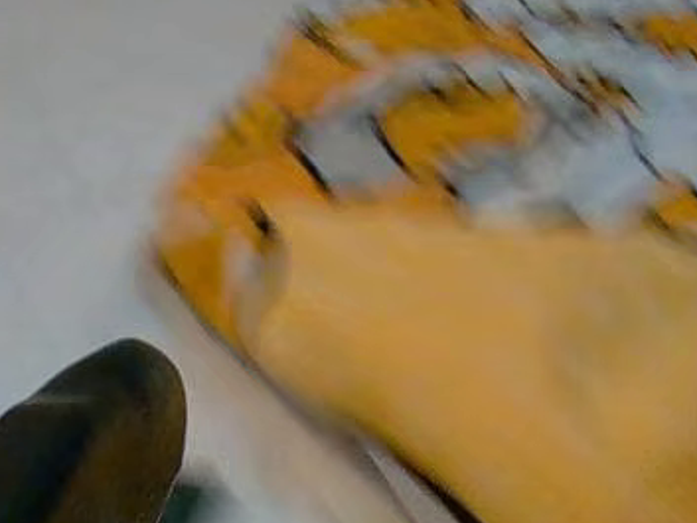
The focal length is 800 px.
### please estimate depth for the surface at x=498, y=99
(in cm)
50.1 cm.

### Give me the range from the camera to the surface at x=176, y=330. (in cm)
35.0 cm.

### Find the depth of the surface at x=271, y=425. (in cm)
29.2 cm.

